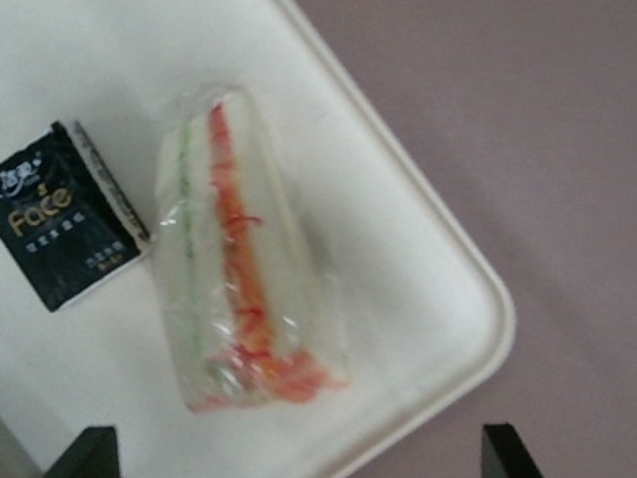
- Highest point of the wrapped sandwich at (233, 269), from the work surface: 84 mm.
